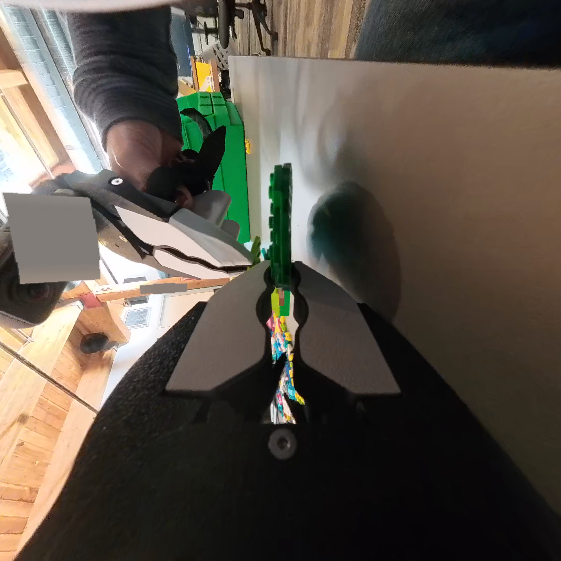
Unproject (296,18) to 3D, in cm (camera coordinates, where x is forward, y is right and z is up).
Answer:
(165.7, 11.2, 184.2)

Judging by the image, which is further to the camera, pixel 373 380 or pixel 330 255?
pixel 330 255

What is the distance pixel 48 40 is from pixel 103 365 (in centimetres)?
483.4

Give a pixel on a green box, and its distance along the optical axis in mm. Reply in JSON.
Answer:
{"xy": [233, 157], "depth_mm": 454}

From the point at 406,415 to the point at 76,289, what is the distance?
4.62 metres

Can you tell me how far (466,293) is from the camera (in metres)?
0.06

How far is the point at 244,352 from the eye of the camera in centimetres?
7.4

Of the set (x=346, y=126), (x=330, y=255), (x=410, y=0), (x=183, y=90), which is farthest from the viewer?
(x=183, y=90)

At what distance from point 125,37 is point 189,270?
17.2 centimetres

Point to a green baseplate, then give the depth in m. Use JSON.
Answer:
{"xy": [280, 212], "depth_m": 0.101}

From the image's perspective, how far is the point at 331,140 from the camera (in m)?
0.12

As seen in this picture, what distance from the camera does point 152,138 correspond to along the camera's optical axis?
177 millimetres

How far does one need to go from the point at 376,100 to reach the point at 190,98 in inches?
24.07

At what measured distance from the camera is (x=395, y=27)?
0.628ft

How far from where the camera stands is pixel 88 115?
178 millimetres

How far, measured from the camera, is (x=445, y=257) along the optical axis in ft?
0.20

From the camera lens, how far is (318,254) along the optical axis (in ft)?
0.50

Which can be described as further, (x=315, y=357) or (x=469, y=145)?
(x=315, y=357)

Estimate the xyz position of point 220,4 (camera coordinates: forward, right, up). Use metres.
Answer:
(2.028, -0.517, 2.378)
